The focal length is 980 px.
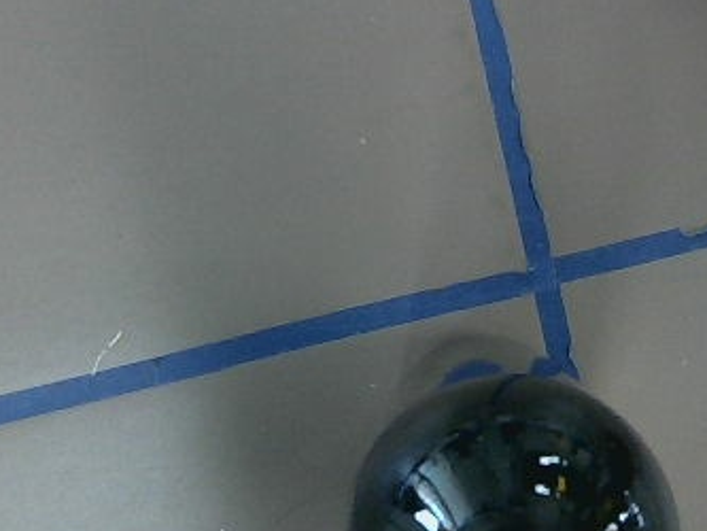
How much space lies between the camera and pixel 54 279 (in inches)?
14.13

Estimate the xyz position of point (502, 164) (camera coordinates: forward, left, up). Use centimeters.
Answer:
(35.5, -5.4, 3.7)

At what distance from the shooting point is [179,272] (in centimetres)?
35.8

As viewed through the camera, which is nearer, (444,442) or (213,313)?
(444,442)

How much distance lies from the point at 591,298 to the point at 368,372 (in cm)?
8.7

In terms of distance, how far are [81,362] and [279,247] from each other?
80 mm

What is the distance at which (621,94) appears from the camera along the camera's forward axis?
13.91 inches

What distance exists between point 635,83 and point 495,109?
0.053 m

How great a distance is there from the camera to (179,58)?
354mm

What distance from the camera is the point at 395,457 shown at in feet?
0.703

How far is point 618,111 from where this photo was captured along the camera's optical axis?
354 millimetres

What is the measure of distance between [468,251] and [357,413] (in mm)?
71

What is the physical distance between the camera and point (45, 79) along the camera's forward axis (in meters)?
0.355

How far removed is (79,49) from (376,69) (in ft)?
0.339

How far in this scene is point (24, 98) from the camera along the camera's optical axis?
0.355 meters

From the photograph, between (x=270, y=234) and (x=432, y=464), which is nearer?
(x=432, y=464)

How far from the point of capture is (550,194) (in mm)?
356

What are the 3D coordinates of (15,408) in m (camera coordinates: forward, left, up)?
(0.362, 0.117, -0.050)

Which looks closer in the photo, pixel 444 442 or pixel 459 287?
pixel 444 442

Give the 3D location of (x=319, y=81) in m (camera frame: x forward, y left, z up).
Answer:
(0.354, 0.012, 0.066)

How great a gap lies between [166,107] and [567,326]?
164 millimetres
